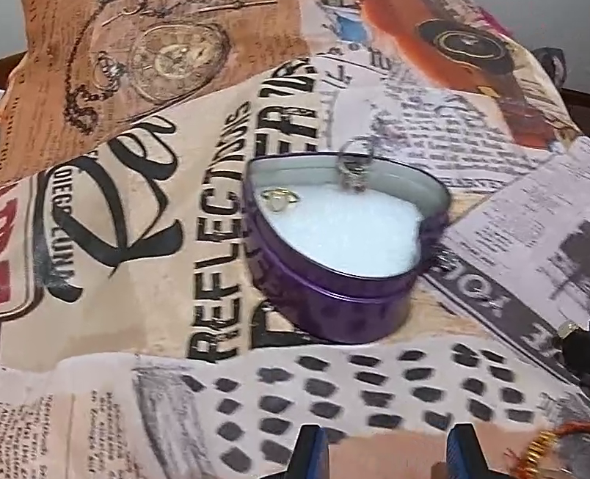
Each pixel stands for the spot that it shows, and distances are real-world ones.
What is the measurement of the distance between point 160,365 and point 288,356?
53 millimetres

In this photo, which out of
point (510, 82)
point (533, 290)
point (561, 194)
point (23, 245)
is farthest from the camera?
point (510, 82)

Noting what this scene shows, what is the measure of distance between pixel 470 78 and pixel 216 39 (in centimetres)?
34.7

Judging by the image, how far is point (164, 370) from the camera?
171 mm

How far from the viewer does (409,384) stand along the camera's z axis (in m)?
0.16

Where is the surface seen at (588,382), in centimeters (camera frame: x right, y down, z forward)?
(12.7, 5.9, 15.8)

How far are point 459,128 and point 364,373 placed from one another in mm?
230

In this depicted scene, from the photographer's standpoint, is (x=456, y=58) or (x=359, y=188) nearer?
(x=359, y=188)

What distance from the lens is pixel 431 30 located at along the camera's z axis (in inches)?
25.58

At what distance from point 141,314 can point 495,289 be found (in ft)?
0.57

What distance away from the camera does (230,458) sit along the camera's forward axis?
136mm

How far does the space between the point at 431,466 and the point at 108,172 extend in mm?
252

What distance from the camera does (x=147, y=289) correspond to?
214mm

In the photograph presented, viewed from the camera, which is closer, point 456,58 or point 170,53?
point 170,53

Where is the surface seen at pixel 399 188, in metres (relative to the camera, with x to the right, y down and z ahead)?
(0.054, -0.027, 0.233)

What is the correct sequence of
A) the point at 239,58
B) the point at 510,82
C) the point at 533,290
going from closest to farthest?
1. the point at 533,290
2. the point at 239,58
3. the point at 510,82

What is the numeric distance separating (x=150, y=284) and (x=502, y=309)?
172 millimetres

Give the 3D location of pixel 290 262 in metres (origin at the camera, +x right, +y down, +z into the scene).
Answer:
(-0.002, 0.009, 0.172)

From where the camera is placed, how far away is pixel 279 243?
17.3 centimetres

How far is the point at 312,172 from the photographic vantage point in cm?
23.5

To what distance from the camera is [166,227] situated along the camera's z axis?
23.6cm

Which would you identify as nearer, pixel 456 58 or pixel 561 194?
pixel 561 194

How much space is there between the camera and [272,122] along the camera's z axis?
293 millimetres
